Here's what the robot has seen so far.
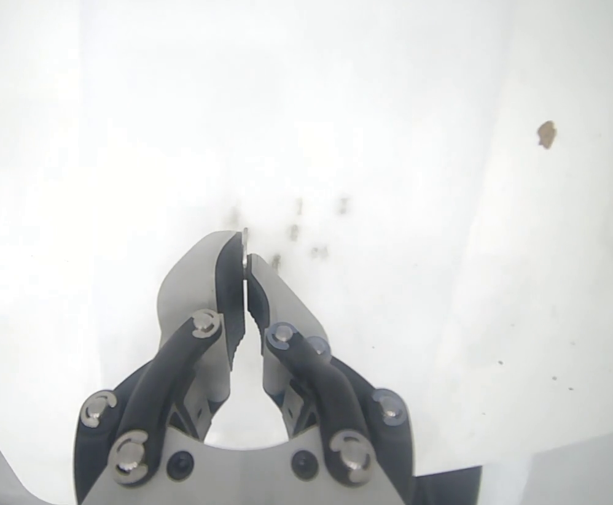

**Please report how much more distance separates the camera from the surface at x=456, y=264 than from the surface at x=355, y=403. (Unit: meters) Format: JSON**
{"result_m": 0.116}

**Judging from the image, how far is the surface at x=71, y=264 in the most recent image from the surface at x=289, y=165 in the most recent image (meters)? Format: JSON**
{"result_m": 0.143}

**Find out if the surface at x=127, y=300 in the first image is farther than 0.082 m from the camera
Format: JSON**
{"result": true}

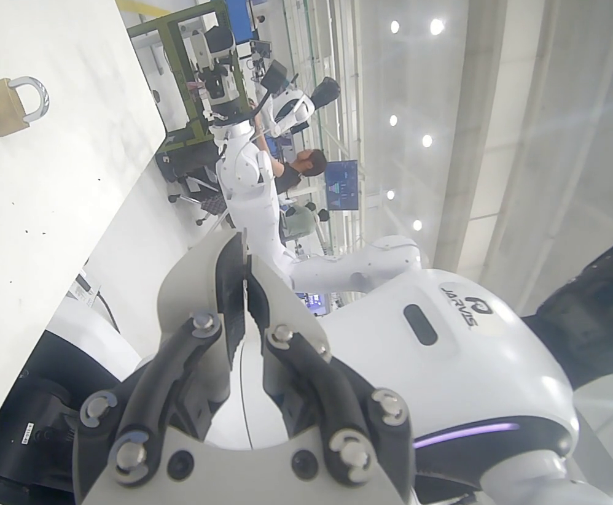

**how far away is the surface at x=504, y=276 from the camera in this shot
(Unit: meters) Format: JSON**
{"result_m": 4.346}

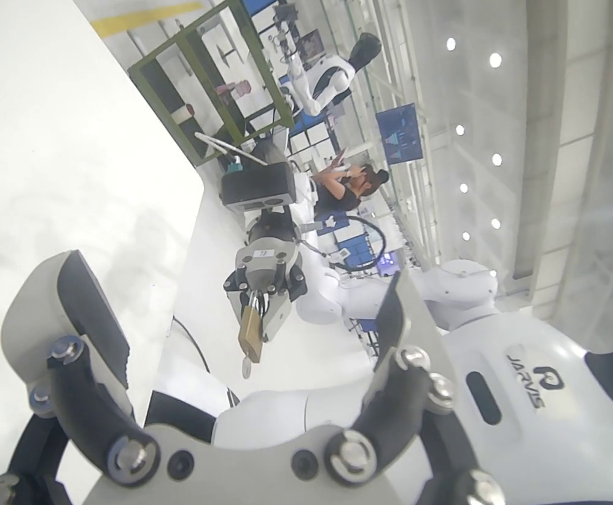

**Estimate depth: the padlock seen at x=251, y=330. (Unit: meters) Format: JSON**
{"result_m": 0.241}

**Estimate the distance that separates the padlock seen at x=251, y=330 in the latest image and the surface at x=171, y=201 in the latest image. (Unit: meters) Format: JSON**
{"result_m": 0.428}

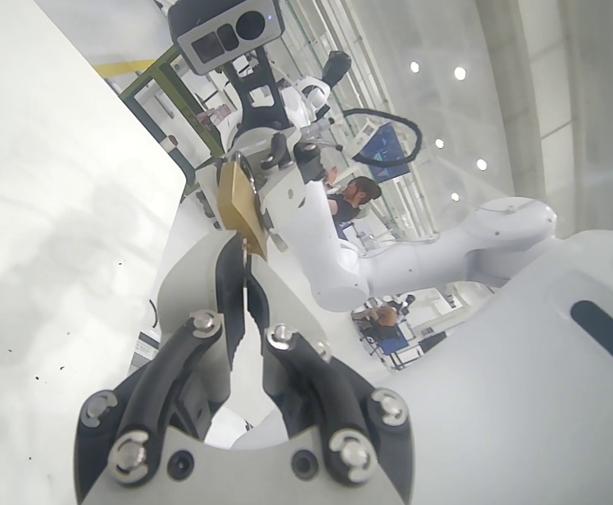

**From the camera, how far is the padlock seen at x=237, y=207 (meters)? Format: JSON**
{"result_m": 0.124}

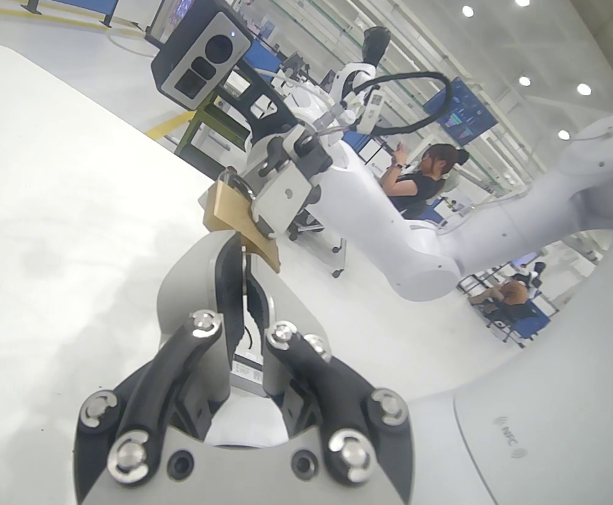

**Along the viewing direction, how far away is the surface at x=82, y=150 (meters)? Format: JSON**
{"result_m": 0.412}

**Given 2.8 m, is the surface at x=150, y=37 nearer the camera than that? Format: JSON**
{"result": false}

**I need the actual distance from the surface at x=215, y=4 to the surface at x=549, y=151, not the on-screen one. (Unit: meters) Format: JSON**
{"result_m": 6.051}

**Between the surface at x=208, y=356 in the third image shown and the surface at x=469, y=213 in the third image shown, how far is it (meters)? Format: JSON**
{"result_m": 5.233}

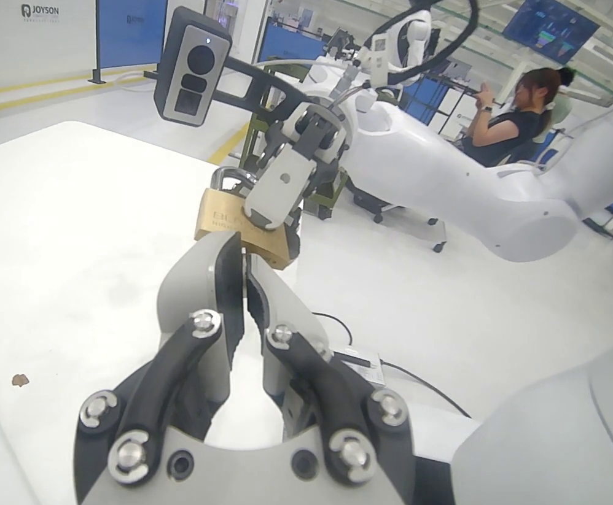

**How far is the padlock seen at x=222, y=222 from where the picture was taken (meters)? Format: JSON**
{"result_m": 0.131}

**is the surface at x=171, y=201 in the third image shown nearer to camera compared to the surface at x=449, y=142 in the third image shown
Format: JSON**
{"result": true}

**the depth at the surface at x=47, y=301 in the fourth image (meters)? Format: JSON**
{"result_m": 0.218}

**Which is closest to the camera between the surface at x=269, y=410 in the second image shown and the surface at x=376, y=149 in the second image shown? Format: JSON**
{"result": "surface at x=269, y=410 in the second image shown"}

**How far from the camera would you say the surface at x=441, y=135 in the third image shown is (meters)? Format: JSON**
{"result_m": 5.158}

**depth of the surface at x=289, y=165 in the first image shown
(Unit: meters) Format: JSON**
{"result_m": 0.158}

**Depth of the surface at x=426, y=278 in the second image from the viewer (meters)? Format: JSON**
{"result_m": 0.484}

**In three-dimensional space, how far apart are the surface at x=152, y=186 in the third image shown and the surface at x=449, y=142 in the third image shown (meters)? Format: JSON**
{"result_m": 5.575}

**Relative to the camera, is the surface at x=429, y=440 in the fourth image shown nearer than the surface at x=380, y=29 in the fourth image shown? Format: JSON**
{"result": true}

